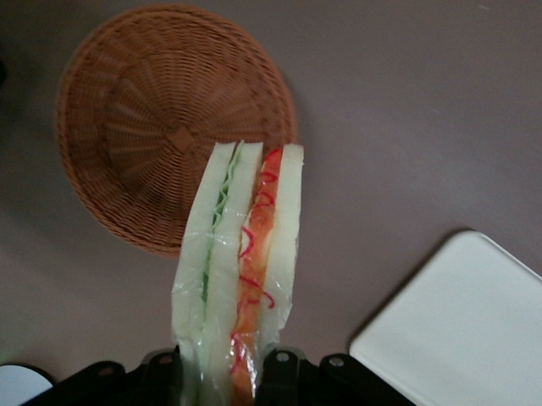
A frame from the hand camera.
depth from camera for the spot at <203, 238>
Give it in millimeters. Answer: 147 mm
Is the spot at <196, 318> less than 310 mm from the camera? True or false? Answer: true
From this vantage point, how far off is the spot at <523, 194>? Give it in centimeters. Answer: 42.0 cm
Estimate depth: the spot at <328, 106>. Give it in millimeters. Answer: 412 mm
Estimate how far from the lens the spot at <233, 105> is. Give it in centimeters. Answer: 41.0 cm
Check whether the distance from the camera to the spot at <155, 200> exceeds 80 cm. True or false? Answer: false
